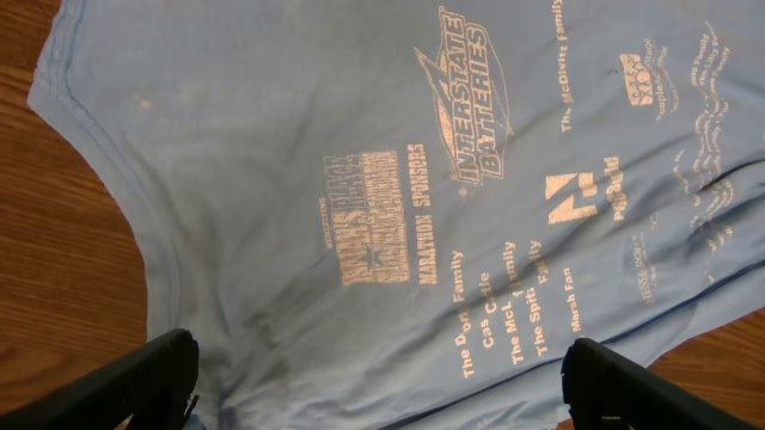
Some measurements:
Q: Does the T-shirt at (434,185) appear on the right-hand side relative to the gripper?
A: yes
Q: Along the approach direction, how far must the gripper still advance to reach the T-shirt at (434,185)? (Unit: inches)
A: 7.1in
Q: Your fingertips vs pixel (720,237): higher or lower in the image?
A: lower
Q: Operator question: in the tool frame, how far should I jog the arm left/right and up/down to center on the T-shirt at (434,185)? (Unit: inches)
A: right 1.4in; down 1.1in
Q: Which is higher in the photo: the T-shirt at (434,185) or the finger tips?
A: the T-shirt at (434,185)
